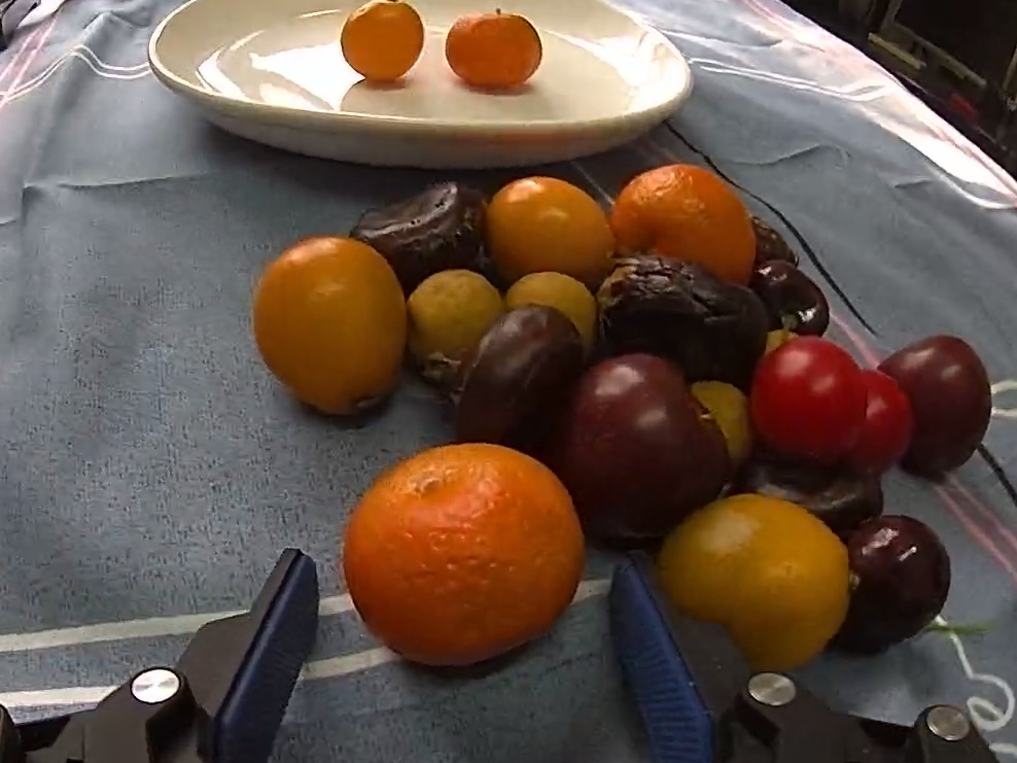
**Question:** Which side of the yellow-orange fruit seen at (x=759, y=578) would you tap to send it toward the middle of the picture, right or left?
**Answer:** right

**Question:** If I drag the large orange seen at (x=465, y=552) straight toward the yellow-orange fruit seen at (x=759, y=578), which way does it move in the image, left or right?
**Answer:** right

